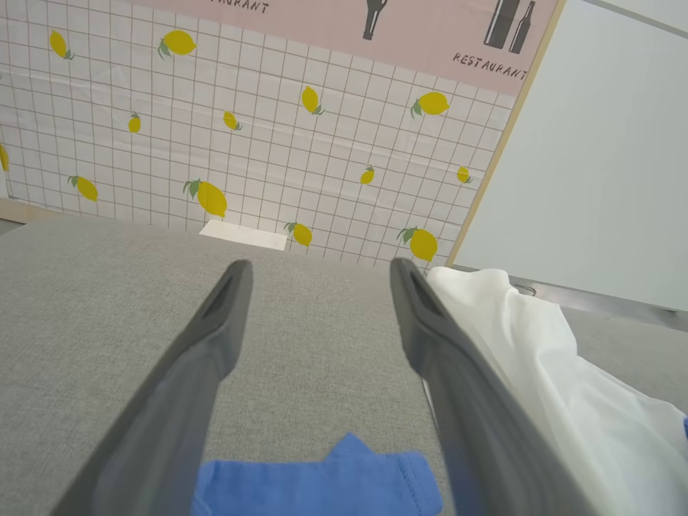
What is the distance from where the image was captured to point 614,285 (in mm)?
1280

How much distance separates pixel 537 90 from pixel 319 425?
1.050 m

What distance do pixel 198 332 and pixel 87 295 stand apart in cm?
27.4

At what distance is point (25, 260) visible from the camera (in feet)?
0.985

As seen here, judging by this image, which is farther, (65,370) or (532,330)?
(532,330)

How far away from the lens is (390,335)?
1.096ft

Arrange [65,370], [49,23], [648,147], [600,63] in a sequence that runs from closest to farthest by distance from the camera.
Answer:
1. [65,370]
2. [49,23]
3. [600,63]
4. [648,147]

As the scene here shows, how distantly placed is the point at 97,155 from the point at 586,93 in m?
1.294

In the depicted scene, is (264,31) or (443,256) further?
(443,256)

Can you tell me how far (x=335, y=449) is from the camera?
219 millimetres

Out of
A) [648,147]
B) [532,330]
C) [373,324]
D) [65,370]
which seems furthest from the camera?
[648,147]

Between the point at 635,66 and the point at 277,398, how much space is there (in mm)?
1224

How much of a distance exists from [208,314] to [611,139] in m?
1.278

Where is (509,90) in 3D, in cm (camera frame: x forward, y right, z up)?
(81.0, 37.5, 38.1)

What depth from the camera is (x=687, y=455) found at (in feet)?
0.989

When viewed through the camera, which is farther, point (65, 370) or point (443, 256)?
point (443, 256)

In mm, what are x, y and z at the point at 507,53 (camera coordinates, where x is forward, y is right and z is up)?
(773, 357, 448)

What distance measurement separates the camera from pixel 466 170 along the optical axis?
89.2 centimetres

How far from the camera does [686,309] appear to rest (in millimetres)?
1347

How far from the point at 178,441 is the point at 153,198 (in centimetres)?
96.6

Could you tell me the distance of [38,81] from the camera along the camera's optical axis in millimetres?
715

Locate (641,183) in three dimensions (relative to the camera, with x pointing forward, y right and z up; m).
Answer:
(1.098, 0.889, 0.225)

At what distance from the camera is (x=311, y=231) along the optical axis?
949mm
